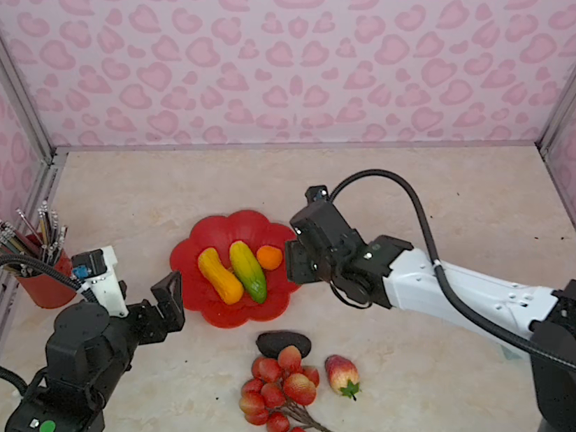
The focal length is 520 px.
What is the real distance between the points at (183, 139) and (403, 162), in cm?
52.4
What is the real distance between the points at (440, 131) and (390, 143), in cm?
11.9
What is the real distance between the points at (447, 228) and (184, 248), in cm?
54.2
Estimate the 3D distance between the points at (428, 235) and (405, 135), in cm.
66.6
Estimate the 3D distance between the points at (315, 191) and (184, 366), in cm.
38.6
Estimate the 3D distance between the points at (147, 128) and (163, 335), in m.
0.667
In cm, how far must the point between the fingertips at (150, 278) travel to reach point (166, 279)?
7.7
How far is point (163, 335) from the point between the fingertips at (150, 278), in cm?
11.1
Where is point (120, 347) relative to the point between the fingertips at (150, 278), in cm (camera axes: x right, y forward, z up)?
-0.6, -13.2, -6.1
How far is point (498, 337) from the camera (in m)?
0.451
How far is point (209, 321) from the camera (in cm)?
89.8
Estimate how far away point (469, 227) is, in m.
1.085
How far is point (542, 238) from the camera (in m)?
1.065
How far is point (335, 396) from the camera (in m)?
0.852
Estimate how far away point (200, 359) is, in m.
0.910
